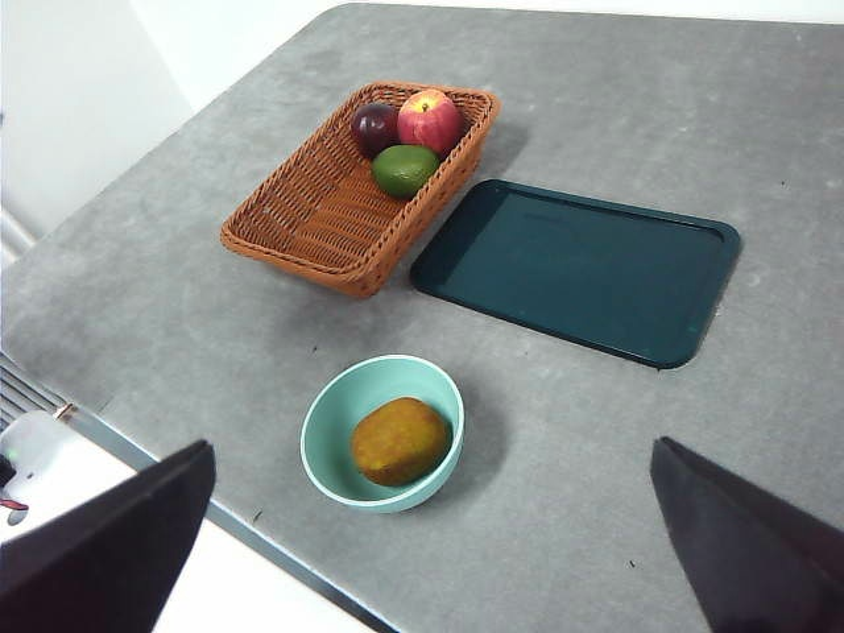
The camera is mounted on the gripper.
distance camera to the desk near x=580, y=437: 17.4 inches
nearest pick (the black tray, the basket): The black tray
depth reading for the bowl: 17.3 inches
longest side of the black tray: 10.6 inches
